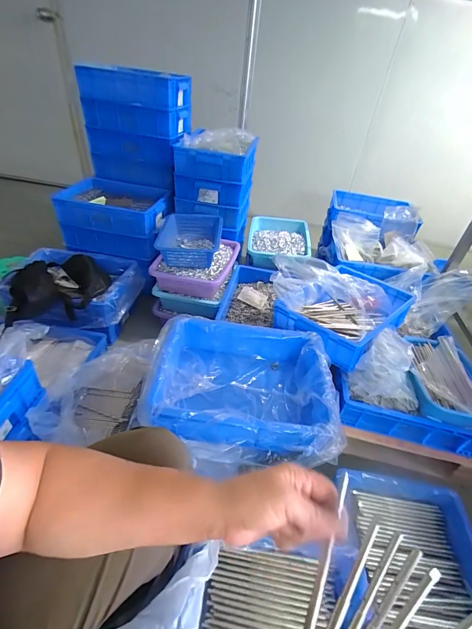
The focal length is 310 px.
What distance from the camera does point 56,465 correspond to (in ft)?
1.025

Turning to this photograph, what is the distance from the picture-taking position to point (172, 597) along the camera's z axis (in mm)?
482

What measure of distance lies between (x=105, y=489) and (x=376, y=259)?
1.261 metres

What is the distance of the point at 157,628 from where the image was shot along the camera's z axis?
1.479 feet

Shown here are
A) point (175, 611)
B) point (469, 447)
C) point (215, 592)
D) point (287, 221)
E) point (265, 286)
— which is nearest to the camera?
point (175, 611)

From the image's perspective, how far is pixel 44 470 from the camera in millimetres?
306

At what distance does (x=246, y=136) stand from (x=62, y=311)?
107.3 centimetres

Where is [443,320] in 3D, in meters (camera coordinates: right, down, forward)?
(0.785, 0.021, 1.155)

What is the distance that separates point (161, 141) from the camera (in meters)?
1.303

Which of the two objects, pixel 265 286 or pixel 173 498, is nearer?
pixel 173 498

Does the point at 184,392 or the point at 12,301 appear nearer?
the point at 184,392

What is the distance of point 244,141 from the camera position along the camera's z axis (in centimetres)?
136.7

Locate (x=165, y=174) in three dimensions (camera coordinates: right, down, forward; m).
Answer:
(-0.319, -0.632, 1.374)

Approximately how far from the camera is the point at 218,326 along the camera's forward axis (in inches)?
34.29

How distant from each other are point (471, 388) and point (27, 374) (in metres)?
1.153

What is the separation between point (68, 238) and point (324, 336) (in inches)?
46.81

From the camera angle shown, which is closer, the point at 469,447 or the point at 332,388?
the point at 332,388

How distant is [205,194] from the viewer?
4.284 feet

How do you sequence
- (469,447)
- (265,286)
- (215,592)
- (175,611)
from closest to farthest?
(175,611) → (215,592) → (469,447) → (265,286)

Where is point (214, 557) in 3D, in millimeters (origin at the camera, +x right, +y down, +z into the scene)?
(-38, 443, 557)

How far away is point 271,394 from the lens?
2.710 ft

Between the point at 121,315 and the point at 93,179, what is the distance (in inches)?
31.44

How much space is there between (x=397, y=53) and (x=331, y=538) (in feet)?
7.842
